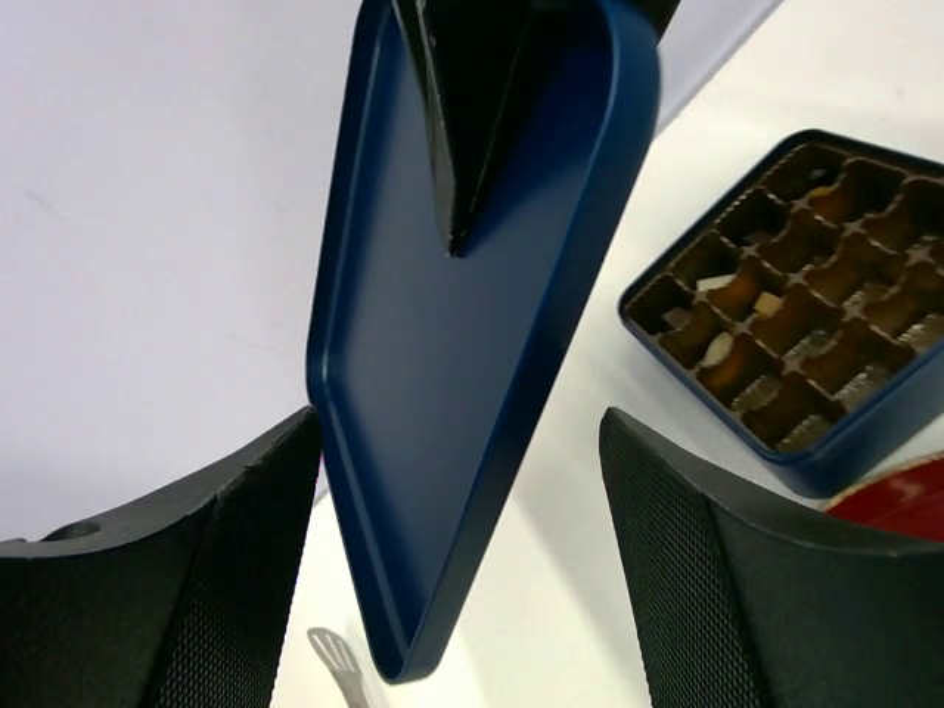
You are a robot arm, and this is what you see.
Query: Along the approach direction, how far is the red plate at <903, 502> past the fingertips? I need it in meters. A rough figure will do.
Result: 0.05 m from the fingertips.
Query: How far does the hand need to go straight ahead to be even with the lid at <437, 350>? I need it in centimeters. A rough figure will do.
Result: Roughly 4 cm ahead of the tips.
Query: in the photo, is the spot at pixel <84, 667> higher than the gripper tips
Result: No.
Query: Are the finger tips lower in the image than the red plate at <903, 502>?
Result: No.
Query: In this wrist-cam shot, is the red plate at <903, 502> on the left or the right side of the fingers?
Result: Right, as far as I can tell.
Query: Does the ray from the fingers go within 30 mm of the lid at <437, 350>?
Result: Yes
